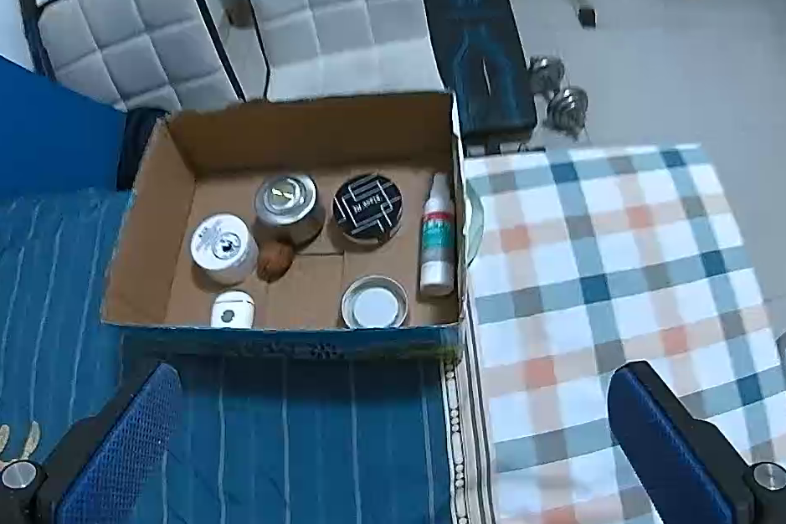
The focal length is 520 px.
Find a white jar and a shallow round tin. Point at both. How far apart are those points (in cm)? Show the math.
White jar: pixel (223, 249), depth ≈ 49.8 cm
Shallow round tin: pixel (374, 303), depth ≈ 46.4 cm
Gap in the image plane ≈ 16.0 cm
Depth gap = 49.8 - 46.4 = 3.4 cm
Total distance = sqrt(gap in the image plane^2 + depth gap^2) = sqrt(16.0^2 + 3.4^2) = 16.4 cm
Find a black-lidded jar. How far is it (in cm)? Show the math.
Location: (368, 207)
Edge pixels: (367, 174), (367, 249)
Size in the image = 249 - 174 = 75 px
True size ≈ 7.6 cm
Depth = focal length * true size / size in the image = 520 * 7.6 / 75 = 52.7 cm
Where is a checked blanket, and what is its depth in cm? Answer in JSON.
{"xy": [607, 285], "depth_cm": 47.1}
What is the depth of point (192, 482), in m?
0.411
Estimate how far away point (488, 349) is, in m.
0.454
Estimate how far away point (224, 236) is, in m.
0.506
